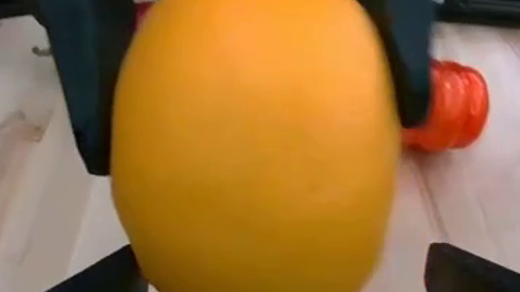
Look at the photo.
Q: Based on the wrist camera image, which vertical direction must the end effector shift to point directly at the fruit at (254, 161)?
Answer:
up
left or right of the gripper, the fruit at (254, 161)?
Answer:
left
